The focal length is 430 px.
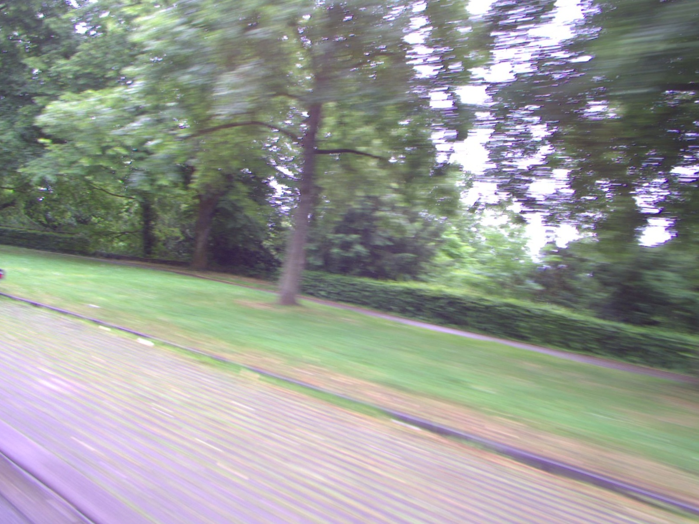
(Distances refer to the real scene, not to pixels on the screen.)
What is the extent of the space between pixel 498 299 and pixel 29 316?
13.1 metres

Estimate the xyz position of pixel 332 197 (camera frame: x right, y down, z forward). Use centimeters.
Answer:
(-56, -207, 1453)

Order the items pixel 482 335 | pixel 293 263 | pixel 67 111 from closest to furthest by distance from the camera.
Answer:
pixel 67 111 < pixel 293 263 < pixel 482 335

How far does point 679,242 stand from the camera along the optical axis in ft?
31.0

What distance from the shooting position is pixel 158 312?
26.6ft

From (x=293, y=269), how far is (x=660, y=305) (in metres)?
12.1

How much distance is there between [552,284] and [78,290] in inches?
654

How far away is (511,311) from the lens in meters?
14.5

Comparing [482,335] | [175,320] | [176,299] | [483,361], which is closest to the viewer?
[483,361]

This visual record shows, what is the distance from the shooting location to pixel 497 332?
14.8 metres

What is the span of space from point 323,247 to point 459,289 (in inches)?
254

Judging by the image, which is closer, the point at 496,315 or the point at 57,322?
the point at 57,322

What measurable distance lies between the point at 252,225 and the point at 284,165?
1196 cm

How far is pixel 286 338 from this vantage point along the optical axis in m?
7.02

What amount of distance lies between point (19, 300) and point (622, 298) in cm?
1660

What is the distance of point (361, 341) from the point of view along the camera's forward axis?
7198 mm

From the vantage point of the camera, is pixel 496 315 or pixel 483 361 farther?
pixel 496 315

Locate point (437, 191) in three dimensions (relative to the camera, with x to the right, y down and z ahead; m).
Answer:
(2.53, -1.93, 12.35)

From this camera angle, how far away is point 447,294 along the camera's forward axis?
15870 mm

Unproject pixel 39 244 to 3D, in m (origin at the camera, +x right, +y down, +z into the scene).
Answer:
(-18.26, -0.97, 25.80)

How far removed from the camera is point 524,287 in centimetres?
1849

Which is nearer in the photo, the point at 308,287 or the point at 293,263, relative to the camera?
the point at 293,263

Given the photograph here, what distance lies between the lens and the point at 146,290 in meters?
10.9
